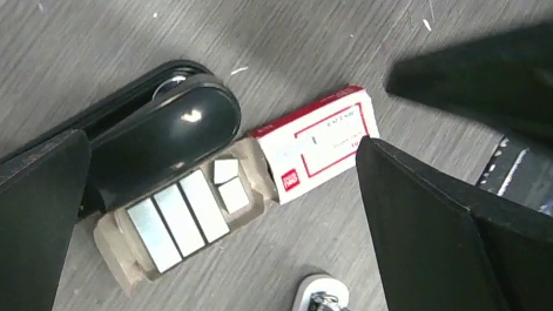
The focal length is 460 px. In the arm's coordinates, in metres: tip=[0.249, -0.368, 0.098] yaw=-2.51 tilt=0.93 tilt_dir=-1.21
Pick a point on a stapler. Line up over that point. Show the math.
Stapler: at (163, 124)
Spot straight below the gripper: (204, 136)
Error right in the picture: about -0.015 m
Error up in the picture: about 0.005 m
Picture right, in the arm's axes = (cos(yaw), sin(yaw)) = (cos(-2.51), sin(-2.51)) = (-0.807, -0.590)
Picture up, in the arm's axes = (-sin(yaw), cos(yaw)) = (0.590, -0.807)
Move = error right * picture right + error up * picture up = -0.015 * (-0.807, -0.590) + 0.005 * (0.590, -0.807) = (0.015, 0.005) m
New position = tip + move = (0.249, -0.368) + (0.015, 0.005) = (0.264, -0.363) m
Length of the move = sqrt(0.015^2 + 0.005^2) = 0.016 m
Lined up before the move (within 0.02 m)? 0.016 < 0.02, so yes
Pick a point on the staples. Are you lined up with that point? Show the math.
Staples: at (175, 227)
Spot straight below the gripper: (204, 136)
Error right in the picture: about 0.002 m
Error up in the picture: about -0.050 m
Picture right, in the arm's axes = (cos(yaw), sin(yaw)) = (cos(-2.51), sin(-2.51)) = (-0.807, -0.590)
Picture up, in the arm's axes = (-sin(yaw), cos(yaw)) = (0.590, -0.807)
Move = error right * picture right + error up * picture up = 0.002 * (-0.807, -0.590) + (-0.050) * (0.590, -0.807) = (-0.031, 0.039) m
New position = tip + move = (0.249, -0.368) + (-0.031, 0.039) = (0.218, -0.329) m
Length of the move = sqrt((-0.031)^2 + 0.039^2) = 0.050 m
Lined up (within 0.02 m)? 0.050 >= 0.02, so no
